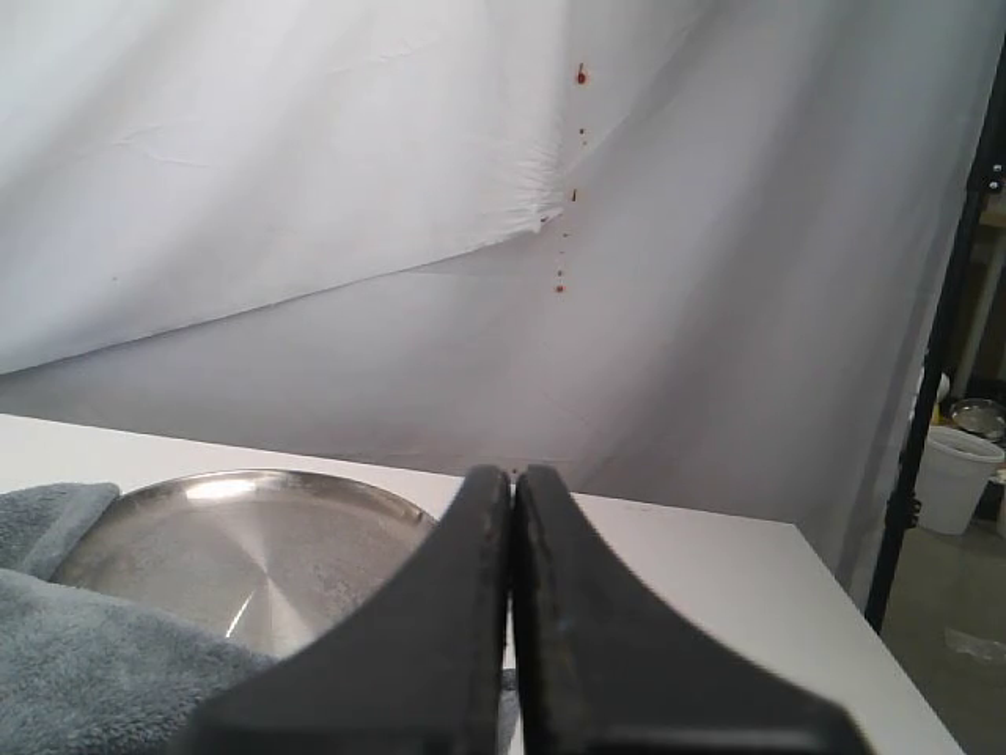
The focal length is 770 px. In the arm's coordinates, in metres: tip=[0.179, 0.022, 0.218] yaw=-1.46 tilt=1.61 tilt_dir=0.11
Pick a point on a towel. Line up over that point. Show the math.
Towel: pixel (77, 662)
Going straight down, the gripper lands: below the picture
Error right in the picture: about -0.142 m
Error up in the picture: about 0.154 m
Picture right, in the arm's axes = (cos(yaw), sin(yaw)) = (cos(-1.46), sin(-1.46)) = (0.111, -0.994)
Picture up, in the arm's axes = (-sin(yaw), cos(yaw)) = (0.994, 0.111)
Move = error right * picture right + error up * picture up = -0.142 * (0.111, -0.994) + 0.154 * (0.994, 0.111) = (0.137, 0.158) m
New position = tip + move = (0.179, 0.022) + (0.137, 0.158) = (0.316, 0.180) m
Distance to move = sqrt(0.137^2 + 0.158^2) = 0.209 m
Lined up before the move (within 0.02 m)? 0.209 >= 0.02, so no
